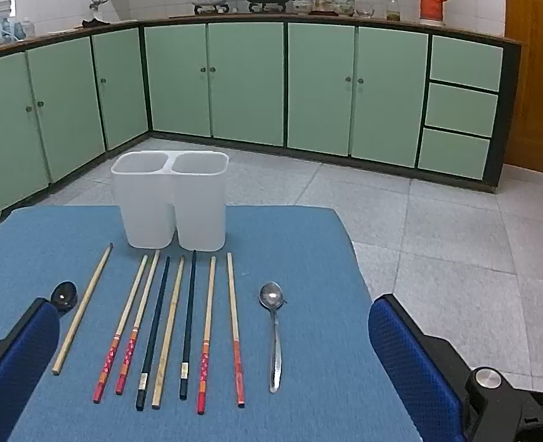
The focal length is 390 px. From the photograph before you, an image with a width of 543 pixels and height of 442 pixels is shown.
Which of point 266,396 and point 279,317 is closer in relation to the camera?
point 266,396

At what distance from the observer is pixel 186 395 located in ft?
1.078

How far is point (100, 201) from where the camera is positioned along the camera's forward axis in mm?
1671

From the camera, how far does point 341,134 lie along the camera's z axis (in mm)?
1982

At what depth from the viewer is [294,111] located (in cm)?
201.4

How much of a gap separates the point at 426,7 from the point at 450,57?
0.909 feet

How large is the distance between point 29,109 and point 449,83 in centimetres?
201.0

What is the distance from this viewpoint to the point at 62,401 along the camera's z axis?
11.91 inches

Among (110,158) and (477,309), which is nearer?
(477,309)

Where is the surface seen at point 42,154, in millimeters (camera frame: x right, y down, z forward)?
(-1105, -310, 1604)

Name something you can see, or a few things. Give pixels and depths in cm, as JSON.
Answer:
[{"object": "white holder", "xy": [171, 201], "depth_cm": 49.8}, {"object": "chopsticks", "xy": [170, 328], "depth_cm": 40.0}, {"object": "metal spoon", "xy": [274, 332], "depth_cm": 40.8}]

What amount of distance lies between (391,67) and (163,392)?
1784 mm

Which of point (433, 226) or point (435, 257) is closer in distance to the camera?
point (435, 257)

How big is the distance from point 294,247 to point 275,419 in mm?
277

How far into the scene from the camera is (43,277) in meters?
0.454

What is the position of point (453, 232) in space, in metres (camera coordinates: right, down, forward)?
(0.784, 0.060, 1.515)

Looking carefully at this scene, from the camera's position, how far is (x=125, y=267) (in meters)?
0.490

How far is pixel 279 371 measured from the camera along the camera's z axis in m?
0.359
